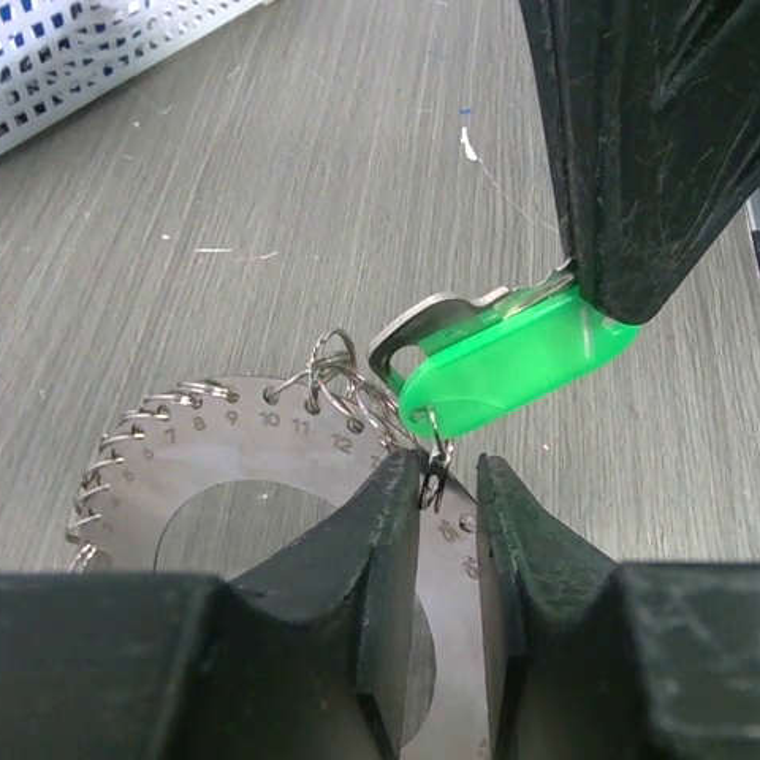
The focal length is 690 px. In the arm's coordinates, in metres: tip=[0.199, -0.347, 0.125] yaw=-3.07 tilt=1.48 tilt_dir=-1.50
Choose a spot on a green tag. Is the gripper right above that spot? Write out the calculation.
Green tag: pixel (543, 347)
Where the gripper would land: (446, 466)
Offset right in the picture ≈ 0.015 m
Offset up in the picture ≈ 0.001 m
Picture right, in the arm's axes = (cos(yaw), sin(yaw)) = (cos(-3.07), sin(-3.07)) = (-0.997, -0.072)
Picture up, in the arm's axes = (-sin(yaw), cos(yaw)) = (0.072, -0.997)
Move = offset right × picture right + offset up × picture up = 0.015 × (-0.997, -0.072) + 0.001 × (0.072, -0.997) = (-0.015, -0.002) m
Goal = tip + move = (0.199, -0.347) + (-0.015, -0.002) = (0.184, -0.349) m
Distance to move = √((-0.015)² + (-0.002)²) = 0.015 m
Lined up (within 0.02 m)? 0.015 < 0.02, so yes
